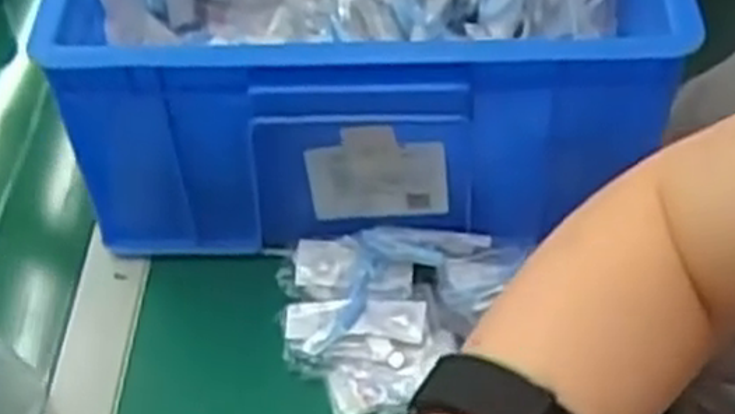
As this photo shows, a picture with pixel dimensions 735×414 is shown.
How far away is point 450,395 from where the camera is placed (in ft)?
1.08

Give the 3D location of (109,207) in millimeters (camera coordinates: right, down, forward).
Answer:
(-154, 0, 627)

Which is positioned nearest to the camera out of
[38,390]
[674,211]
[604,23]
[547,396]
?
[547,396]

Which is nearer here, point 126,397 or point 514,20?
point 126,397

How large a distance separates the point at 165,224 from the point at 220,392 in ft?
0.38

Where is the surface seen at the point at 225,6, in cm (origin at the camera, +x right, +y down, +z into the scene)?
(-9.0, -12.6, 67.3)

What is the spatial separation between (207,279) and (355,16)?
7.36 inches

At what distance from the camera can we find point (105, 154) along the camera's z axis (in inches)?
23.42

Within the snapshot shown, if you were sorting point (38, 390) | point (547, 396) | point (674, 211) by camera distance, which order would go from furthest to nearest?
1. point (38, 390)
2. point (674, 211)
3. point (547, 396)

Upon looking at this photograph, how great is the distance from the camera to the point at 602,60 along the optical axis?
53.8 cm

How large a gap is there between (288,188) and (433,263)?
9.5 cm

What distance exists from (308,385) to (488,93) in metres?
0.19

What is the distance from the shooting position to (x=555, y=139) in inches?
23.79

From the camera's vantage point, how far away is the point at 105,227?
0.64 m

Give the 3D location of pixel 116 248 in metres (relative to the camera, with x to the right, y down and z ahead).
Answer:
(-0.155, 0.025, 0.648)

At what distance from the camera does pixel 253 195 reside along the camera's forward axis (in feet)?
2.04

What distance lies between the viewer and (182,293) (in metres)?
0.63

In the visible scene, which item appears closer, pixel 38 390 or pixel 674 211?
pixel 674 211

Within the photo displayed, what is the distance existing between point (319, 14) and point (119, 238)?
18.6cm

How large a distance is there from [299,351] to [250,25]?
210 mm

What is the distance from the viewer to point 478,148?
60.1 centimetres

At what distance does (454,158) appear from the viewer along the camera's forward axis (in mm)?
608

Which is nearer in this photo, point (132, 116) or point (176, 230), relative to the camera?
point (132, 116)
